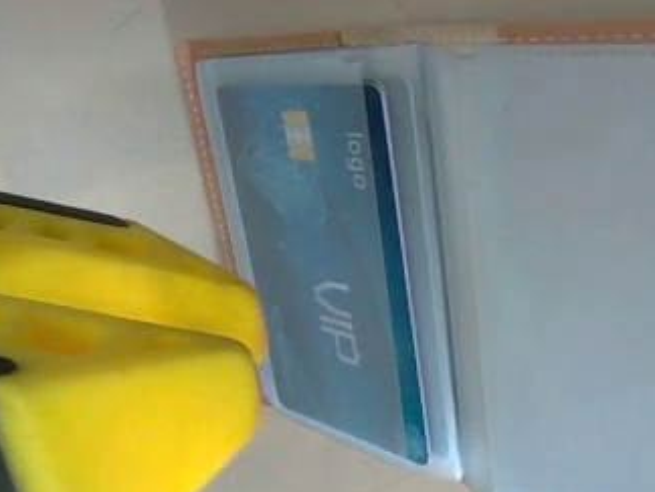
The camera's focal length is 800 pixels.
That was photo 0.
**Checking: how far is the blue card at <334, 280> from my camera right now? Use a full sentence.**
Measured from the camera, the blue card at <334, 280> is 7 inches away.

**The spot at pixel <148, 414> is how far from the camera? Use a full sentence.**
The scene depth at the spot at pixel <148, 414> is 4 inches.

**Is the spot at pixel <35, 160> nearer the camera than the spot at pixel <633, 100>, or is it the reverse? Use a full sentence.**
Of the spot at pixel <35, 160> and the spot at pixel <633, 100>, the shallower in depth is the spot at pixel <633, 100>.

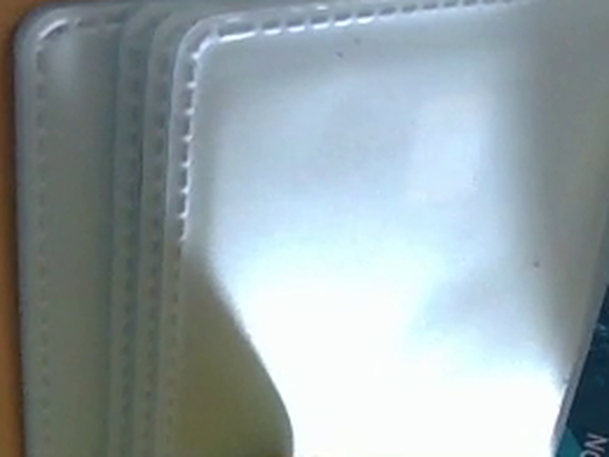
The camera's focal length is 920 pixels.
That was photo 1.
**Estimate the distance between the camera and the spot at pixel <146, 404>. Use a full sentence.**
The picture puts the spot at pixel <146, 404> at a depth of 3 inches.

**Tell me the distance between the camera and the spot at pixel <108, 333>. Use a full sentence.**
The picture puts the spot at pixel <108, 333> at a depth of 3 inches.

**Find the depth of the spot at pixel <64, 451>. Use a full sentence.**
The scene depth at the spot at pixel <64, 451> is 3 inches.

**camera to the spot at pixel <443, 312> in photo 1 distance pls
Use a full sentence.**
The spot at pixel <443, 312> in photo 1 is at a depth of 4 inches.

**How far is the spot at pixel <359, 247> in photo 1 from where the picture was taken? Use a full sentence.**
Along the camera's viewing axis, the spot at pixel <359, 247> in photo 1 is 3 inches out.

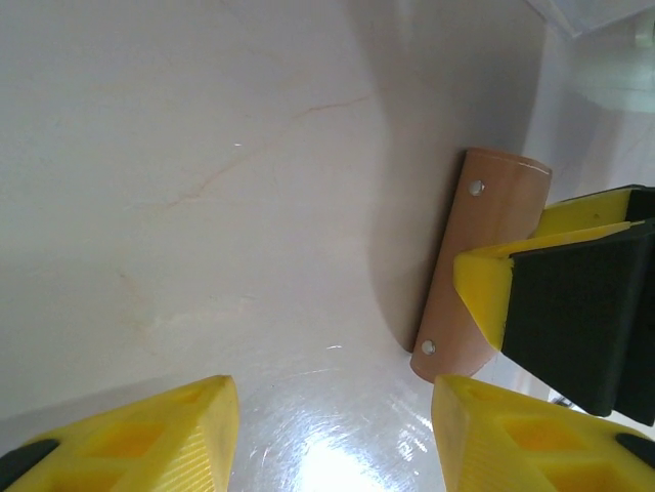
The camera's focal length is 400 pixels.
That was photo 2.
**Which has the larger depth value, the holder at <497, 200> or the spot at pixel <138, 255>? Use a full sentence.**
As for the holder at <497, 200> and the spot at pixel <138, 255>, the farther away is the holder at <497, 200>.

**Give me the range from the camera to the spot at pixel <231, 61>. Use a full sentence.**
The range from the camera to the spot at pixel <231, 61> is 4 inches.

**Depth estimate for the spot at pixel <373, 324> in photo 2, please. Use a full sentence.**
The distance between the lens and the spot at pixel <373, 324> in photo 2 is 7 inches.

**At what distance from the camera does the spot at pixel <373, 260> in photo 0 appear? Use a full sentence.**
The z-distance from the camera to the spot at pixel <373, 260> in photo 0 is 6 inches.

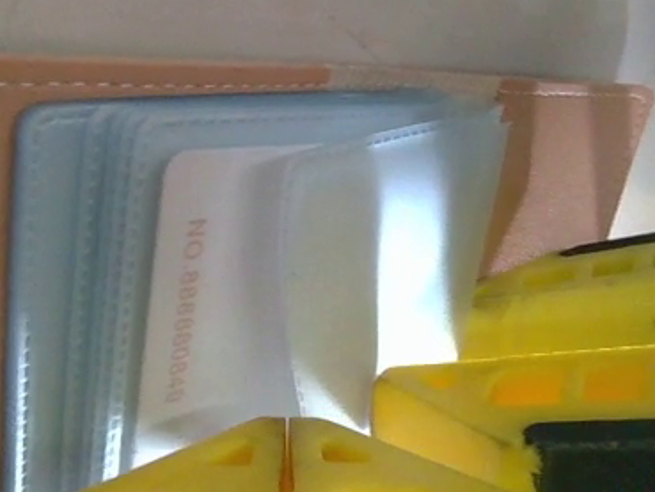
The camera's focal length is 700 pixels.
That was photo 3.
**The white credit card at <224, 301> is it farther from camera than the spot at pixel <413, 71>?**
no

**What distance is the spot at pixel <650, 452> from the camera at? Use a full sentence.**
Along the camera's viewing axis, the spot at pixel <650, 452> is 3 inches out.

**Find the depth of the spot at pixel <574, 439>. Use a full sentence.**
Seen from the camera, the spot at pixel <574, 439> lies at a depth of 4 inches.

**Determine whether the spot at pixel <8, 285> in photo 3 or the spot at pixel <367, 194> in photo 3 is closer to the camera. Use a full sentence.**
Of the spot at pixel <367, 194> in photo 3 and the spot at pixel <8, 285> in photo 3, the one nearer the lens is the spot at pixel <8, 285> in photo 3.

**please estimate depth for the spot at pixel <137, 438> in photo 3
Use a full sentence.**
The spot at pixel <137, 438> in photo 3 is at a depth of 4 inches.

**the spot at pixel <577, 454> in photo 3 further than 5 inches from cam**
no

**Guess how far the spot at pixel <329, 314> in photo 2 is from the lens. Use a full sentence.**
The scene depth at the spot at pixel <329, 314> in photo 2 is 6 inches.

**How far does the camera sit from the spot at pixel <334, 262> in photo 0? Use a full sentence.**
The camera is separated from the spot at pixel <334, 262> in photo 0 by 7 inches.

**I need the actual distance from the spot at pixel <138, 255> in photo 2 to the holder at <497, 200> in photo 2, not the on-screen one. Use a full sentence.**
Measured point to point, the spot at pixel <138, 255> in photo 2 and the holder at <497, 200> in photo 2 are 5 inches apart.

